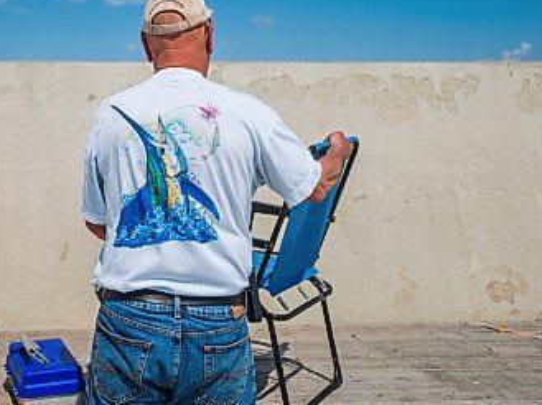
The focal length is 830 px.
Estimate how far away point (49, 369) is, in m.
2.518
